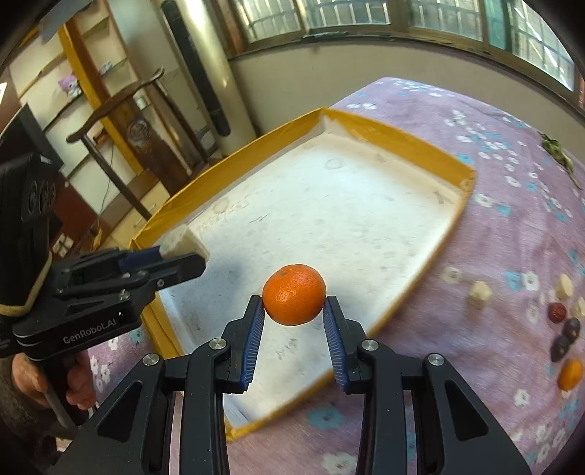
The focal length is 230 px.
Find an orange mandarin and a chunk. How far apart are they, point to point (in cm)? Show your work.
Orange mandarin: pixel (294, 294), depth ≈ 10.7 cm
Chunk: pixel (179, 243), depth ≈ 14.3 cm
Offset in the image plane ≈ 8.3 cm
Depth offset = 14.3 - 10.7 = 3.6 cm
Total distance = sqrt(offset in the image plane^2 + depth offset^2) = sqrt(8.3^2 + 3.6^2) = 9.0 cm
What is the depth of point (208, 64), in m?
1.148
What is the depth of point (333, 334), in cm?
9.3
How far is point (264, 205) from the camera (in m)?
0.243
